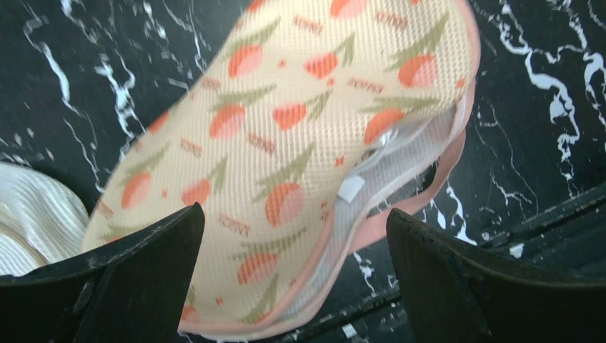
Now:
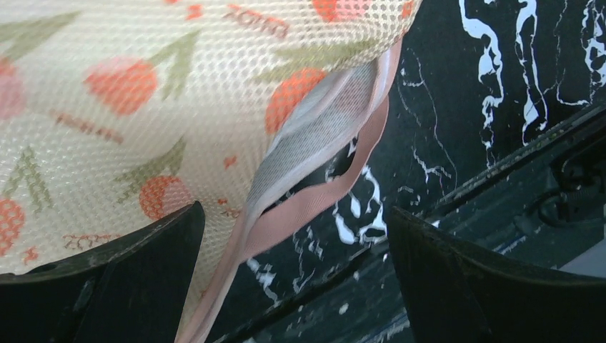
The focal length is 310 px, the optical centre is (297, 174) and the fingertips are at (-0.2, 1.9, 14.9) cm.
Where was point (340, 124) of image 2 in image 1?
[428, 149]
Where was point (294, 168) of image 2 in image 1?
[393, 181]
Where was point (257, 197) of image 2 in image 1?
[363, 202]
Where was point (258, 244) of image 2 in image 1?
[360, 241]
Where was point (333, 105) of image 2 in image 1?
[423, 134]
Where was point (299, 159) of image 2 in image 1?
[397, 174]
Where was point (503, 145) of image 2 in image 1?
[585, 177]
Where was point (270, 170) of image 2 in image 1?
[375, 182]
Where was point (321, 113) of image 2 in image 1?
[414, 139]
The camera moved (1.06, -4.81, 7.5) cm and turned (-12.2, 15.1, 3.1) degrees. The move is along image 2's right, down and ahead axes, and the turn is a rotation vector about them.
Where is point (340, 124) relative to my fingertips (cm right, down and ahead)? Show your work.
In image 1: (428, 149)
Lens distortion: small
With the camera's turn undone = (428, 149) rotated by (12.2, -15.1, -3.1) degrees = (339, 80)
Shift in y = 80 - 124 = -44 px
Pixels from centre = 80 - 174 = -94 px
Depth = (focal length × move down - pixels from centre × move ahead) / shift = (310 × (-4.81) - (-94) × 7.5) / (-44) = (-1491.1 - (-705)) / (-44) = -786.1 / (-44) = 17.9 cm
Right of the camera = (x - centre x) × depth / focal length = (340 - 297) × 17.9 / 310 = 2.5 cm
Down from the camera = (y - centre y) × depth / focal length = (124 - 174) × 17.9 / 310 = -2.9 cm
Offset = (right, down, depth) - fingertips = (2.5, -2.9, 17.9) - (-0.2, 1.9, 14.9) = (2.7, -4.8, 3.0) cm
Between the fingers? no
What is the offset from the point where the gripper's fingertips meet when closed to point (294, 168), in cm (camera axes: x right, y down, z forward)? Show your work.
In image 1: (393, 181)
Lens distortion: small
With the camera's turn undone = (393, 181) rotated by (12.2, -15.1, -3.1) degrees = (308, 112)
Shift in y = 112 - 168 = -56 px
Pixels from centre = 112 - 174 = -62 px
Depth = (focal length × move down - pixels from centre × move ahead) / shift = (310 × (-4.81) - (-62) × 7.5) / (-56) = (-1491.1 - (-465)) / (-56) = -1026.1 / (-56) = 18.3 cm
Right of the camera = (x - centre x) × depth / focal length = (294 - 297) × 18.3 / 310 = -0.2 cm
Down from the camera = (y - centre y) × depth / focal length = (168 - 174) × 18.3 / 310 = -0.4 cm
Offset = (right, down, depth) - fingertips = (-0.2, -0.4, 18.3) - (-0.2, 1.9, 14.9) = (0.0, -2.3, 3.4) cm
Between the fingers? no
